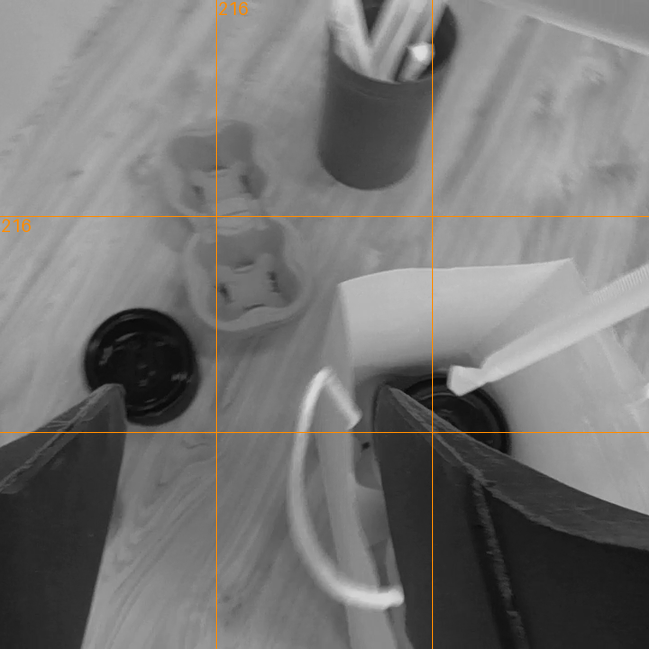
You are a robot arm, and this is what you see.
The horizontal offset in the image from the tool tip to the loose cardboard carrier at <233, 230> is 1.8cm left.
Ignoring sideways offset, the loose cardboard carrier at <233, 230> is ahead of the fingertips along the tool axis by 31.7cm.
